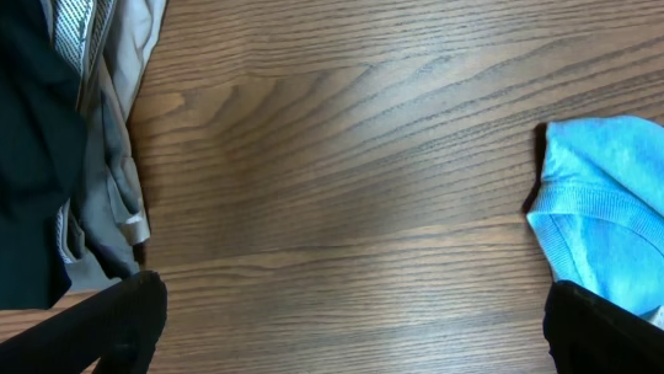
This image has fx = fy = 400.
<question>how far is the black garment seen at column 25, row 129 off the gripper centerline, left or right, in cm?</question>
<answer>13.8 centimeters left</answer>
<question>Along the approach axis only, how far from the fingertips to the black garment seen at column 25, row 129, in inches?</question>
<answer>approx. 3.2 inches</answer>
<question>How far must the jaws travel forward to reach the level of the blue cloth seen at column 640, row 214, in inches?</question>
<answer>approx. 5.7 inches</answer>
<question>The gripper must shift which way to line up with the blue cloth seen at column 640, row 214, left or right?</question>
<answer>right</answer>
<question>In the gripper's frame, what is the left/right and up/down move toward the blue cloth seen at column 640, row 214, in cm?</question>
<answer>18.5 centimeters right / 7.7 centimeters down</answer>
